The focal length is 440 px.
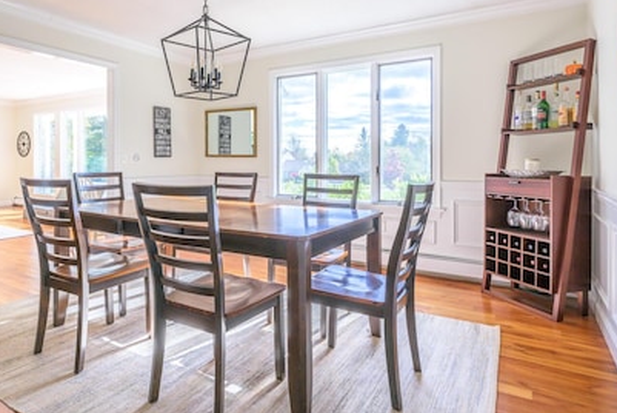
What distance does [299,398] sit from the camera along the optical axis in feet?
5.88

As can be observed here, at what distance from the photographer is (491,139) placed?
400cm

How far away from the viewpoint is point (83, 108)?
26.3 feet

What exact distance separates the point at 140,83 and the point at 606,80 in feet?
13.7

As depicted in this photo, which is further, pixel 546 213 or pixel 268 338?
pixel 546 213

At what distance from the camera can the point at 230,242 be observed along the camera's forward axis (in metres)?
2.00

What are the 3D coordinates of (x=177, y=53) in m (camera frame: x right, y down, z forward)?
(-1.60, -1.86, 5.10)

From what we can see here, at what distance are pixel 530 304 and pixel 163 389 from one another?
267 cm

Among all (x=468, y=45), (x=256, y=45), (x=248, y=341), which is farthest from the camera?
(x=256, y=45)

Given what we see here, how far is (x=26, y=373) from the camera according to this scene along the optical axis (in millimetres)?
2092

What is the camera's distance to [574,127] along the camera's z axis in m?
3.13

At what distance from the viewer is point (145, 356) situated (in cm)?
234

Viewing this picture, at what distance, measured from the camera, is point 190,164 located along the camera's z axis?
546 cm

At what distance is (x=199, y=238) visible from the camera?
174 cm

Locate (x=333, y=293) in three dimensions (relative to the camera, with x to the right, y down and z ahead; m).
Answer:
(0.10, 0.39, 2.05)

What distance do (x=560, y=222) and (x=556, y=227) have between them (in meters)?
0.04

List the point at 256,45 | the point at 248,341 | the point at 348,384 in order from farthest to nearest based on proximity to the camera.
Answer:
the point at 256,45
the point at 248,341
the point at 348,384

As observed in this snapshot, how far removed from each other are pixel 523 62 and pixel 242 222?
2.65 metres

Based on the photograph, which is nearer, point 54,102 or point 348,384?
point 348,384

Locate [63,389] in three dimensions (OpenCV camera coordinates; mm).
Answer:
(-1137, 839, 1978)

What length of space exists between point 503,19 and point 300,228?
3019 mm

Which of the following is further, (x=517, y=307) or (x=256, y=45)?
(x=256, y=45)

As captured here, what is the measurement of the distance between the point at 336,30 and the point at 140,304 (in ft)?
10.3
